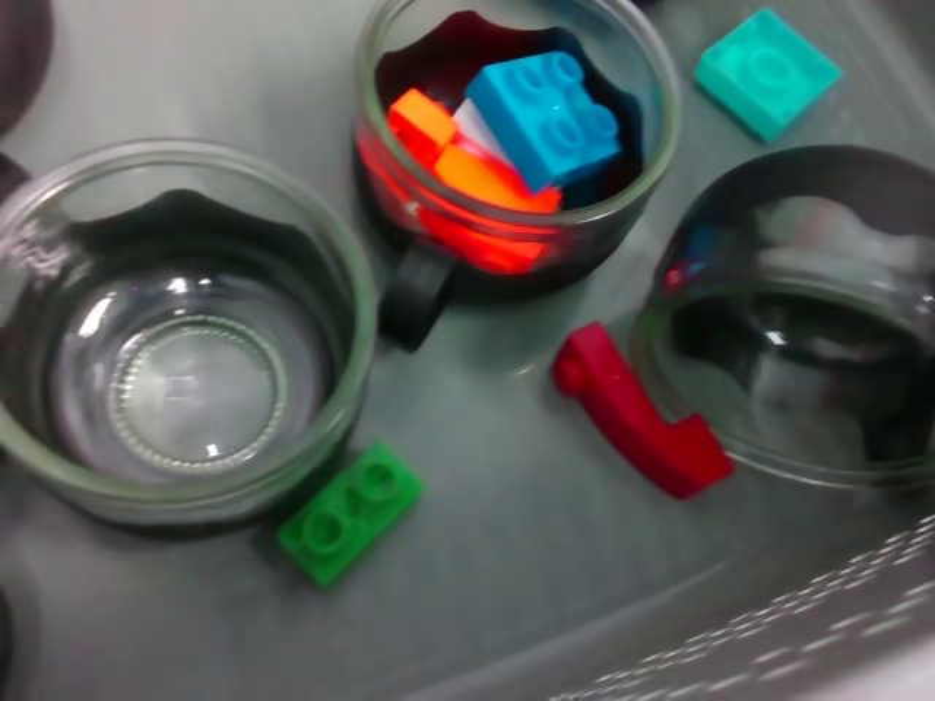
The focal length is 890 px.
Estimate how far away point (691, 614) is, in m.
0.212
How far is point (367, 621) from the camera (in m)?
0.201
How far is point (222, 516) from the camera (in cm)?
16.8
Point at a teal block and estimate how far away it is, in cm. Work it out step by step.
Pixel: (767, 70)
Edge pixels: (724, 38), (805, 109)
Apparent span = sqrt((805 - 724)^2 + (109 - 38)^2) = 108 px
Physical span: about 3.3 cm
Depth = focal length * physical span / apparent span = 890 * 3.3 / 108 = 27.2 cm
